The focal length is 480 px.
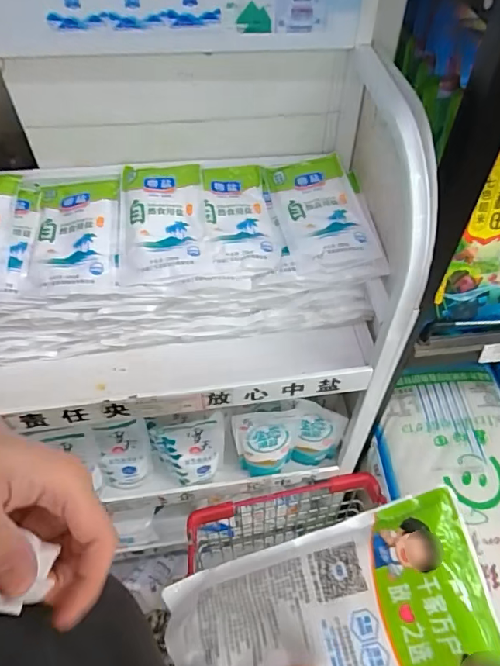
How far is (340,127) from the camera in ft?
2.150

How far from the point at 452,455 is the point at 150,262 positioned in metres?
0.738

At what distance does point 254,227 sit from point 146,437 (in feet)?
1.276

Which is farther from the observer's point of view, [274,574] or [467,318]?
[467,318]

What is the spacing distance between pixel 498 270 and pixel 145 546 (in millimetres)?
902

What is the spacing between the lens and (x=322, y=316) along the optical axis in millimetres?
647

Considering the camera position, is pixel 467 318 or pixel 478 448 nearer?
pixel 467 318

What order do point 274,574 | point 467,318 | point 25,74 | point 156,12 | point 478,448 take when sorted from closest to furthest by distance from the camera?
1. point 274,574
2. point 156,12
3. point 25,74
4. point 467,318
5. point 478,448

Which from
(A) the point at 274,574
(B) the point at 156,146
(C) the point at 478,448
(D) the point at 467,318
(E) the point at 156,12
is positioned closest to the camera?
(A) the point at 274,574

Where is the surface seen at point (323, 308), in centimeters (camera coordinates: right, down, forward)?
(9.8, -3.2, 63.4)

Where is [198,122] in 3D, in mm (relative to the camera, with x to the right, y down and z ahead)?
(-68, -278, 631)

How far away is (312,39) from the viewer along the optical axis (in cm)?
55.2

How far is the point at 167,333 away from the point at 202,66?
1.084ft

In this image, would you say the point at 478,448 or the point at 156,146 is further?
the point at 478,448

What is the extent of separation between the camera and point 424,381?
3.503 feet

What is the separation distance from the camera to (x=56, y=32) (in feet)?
1.677

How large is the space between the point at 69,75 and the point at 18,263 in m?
0.226

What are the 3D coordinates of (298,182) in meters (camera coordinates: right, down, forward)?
(0.068, -0.207, 0.655)

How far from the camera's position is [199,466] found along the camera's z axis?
821 millimetres

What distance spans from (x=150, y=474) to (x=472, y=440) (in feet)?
2.128

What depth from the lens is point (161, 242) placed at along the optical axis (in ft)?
1.954

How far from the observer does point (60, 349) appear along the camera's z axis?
2.107 feet

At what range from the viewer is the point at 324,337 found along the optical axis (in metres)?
0.669
